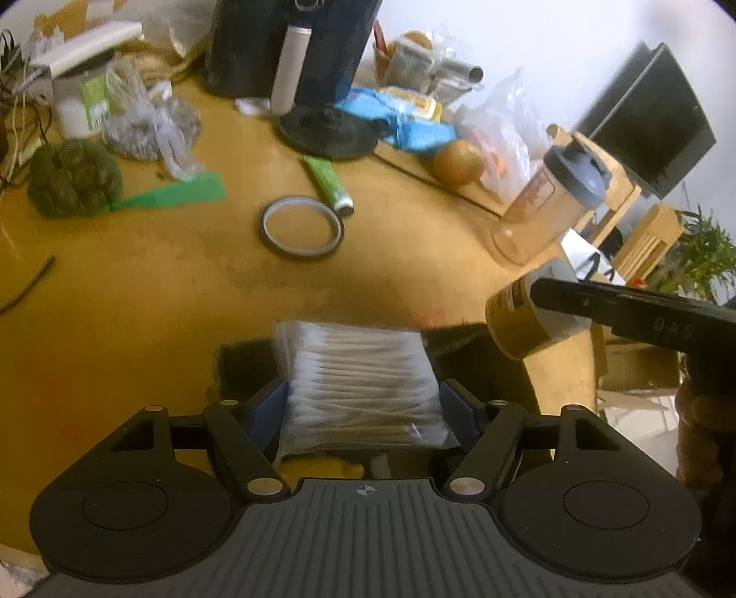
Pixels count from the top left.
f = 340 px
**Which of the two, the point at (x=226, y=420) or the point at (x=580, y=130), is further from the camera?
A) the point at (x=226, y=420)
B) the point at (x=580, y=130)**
B

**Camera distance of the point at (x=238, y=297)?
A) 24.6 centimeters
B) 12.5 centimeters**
A

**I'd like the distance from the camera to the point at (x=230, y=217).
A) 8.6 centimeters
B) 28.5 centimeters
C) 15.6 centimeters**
B

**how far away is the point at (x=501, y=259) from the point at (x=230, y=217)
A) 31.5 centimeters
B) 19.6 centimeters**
A

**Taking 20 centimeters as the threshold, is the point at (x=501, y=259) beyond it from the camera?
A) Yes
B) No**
A

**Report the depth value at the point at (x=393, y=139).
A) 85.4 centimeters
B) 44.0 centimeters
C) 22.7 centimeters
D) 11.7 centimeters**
B

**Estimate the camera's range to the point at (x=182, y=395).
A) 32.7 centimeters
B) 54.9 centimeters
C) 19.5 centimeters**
C

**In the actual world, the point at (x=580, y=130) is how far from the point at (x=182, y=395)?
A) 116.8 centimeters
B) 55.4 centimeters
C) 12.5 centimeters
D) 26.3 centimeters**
A

